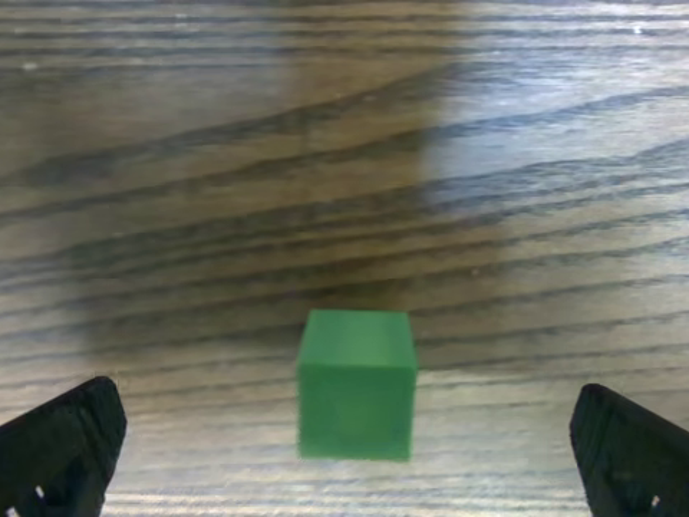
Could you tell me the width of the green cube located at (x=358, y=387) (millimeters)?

Maybe 25 mm.

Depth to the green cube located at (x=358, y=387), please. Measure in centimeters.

About 9.8 cm from the camera.

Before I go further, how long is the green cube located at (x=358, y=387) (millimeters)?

35 mm end to end.

